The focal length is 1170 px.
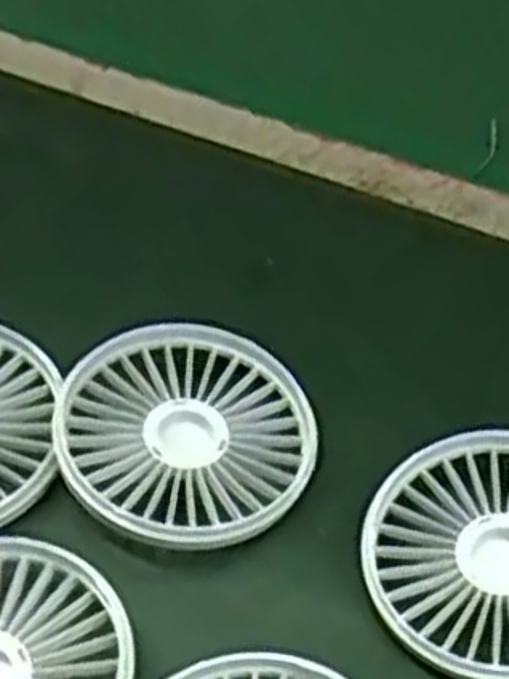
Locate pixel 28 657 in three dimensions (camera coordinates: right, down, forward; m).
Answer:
(-0.067, 0.094, 0.344)

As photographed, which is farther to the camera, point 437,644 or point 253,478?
point 253,478

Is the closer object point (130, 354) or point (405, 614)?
point (405, 614)

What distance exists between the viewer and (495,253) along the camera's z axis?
1.571 feet

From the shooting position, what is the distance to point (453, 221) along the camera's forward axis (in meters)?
0.498

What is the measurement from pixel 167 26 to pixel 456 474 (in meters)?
0.653

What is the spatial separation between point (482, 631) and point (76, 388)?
16.2cm

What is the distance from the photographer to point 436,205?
1.656 ft

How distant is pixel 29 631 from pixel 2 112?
0.268 metres

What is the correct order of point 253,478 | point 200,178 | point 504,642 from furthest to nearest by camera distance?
1. point 200,178
2. point 253,478
3. point 504,642

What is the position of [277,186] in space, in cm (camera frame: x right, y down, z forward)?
(1.0, -6.1, 47.8)

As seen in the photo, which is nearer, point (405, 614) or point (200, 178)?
point (405, 614)

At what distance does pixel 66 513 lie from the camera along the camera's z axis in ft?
1.309

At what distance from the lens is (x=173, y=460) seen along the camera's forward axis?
15.71 inches

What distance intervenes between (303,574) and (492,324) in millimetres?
137

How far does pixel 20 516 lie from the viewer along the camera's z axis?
0.392 meters

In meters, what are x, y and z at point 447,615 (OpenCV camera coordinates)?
(0.061, 0.087, 0.360)

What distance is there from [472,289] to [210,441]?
5.15 inches

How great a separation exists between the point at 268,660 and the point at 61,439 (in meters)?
0.104

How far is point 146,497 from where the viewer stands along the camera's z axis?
0.388 m

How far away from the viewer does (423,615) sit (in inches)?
14.19

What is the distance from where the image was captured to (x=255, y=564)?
0.381 meters

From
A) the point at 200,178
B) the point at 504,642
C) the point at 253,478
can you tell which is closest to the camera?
the point at 504,642
